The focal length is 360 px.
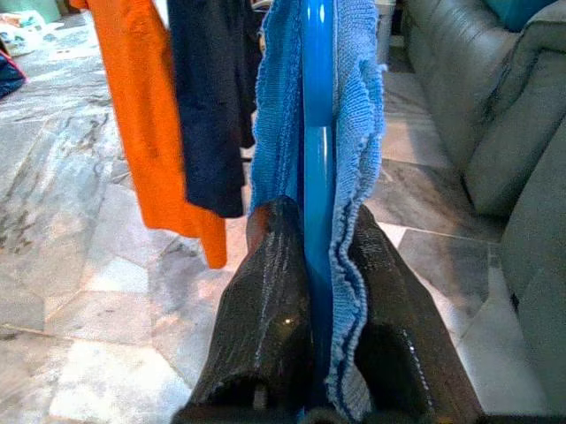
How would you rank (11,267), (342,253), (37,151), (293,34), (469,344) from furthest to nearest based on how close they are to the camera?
(37,151), (11,267), (469,344), (293,34), (342,253)

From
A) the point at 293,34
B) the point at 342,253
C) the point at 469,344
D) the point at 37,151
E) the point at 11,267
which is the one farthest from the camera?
the point at 37,151

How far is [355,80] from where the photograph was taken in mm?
85

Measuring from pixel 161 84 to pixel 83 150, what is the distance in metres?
0.96

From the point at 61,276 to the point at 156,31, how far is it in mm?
740

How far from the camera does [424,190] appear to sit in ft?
3.57

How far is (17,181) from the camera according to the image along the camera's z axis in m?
1.13

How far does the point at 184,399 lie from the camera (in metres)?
0.70

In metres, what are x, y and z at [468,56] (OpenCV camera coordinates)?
(0.494, -0.411, 0.946)

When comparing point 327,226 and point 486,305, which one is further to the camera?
point 486,305

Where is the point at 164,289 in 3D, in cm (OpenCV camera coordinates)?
(-28.8, 19.4, 86.5)

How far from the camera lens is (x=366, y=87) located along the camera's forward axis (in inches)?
3.31

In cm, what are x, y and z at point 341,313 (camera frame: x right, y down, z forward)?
(1.0, 1.8, 6.1)

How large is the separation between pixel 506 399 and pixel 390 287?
2.754ft

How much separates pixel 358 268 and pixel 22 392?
0.91 meters

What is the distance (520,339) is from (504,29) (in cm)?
73.2

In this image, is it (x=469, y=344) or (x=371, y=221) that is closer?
(x=371, y=221)

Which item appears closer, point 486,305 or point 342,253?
point 342,253

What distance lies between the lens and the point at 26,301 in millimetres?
846

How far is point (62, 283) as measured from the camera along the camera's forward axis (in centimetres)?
87.9

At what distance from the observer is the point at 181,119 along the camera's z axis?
0.44 metres

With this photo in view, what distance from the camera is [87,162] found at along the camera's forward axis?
119.1 centimetres

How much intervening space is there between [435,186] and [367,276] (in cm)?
113.8
